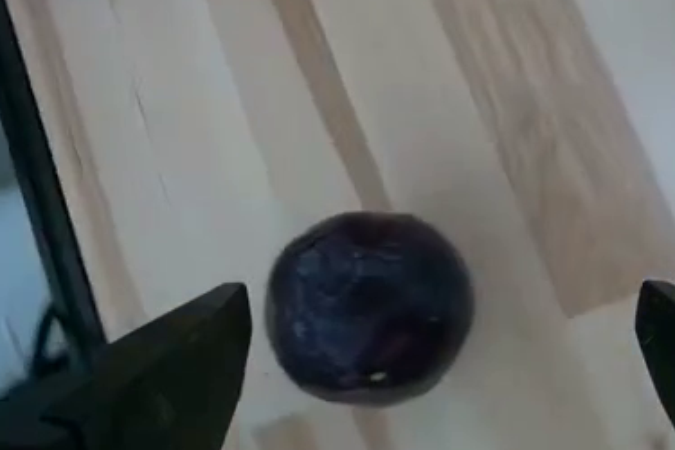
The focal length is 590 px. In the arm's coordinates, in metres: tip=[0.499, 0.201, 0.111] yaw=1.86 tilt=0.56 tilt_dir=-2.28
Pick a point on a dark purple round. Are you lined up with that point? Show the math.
Dark purple round: pixel (369, 285)
Going straight down, the gripper lands at: (515, 292)
Offset right in the picture: about -0.035 m
Offset up in the picture: about 0.003 m
Picture right, in the arm's axes = (cos(yaw), sin(yaw)) = (cos(1.86), sin(1.86)) = (-0.285, 0.958)
Picture up, in the arm's axes = (-sin(yaw), cos(yaw)) = (-0.958, -0.285)
Move = offset right * picture right + offset up * picture up = -0.035 * (-0.285, 0.958) + 0.003 * (-0.958, -0.285) = (0.007, -0.034) m
Target = tip + move = (0.499, 0.201) + (0.007, -0.034) = (0.506, 0.167) m
Distance to move = sqrt(0.007^2 + (-0.034)^2) = 0.035 m
Lined up (within 0.02 m)? 0.035 >= 0.02, so no
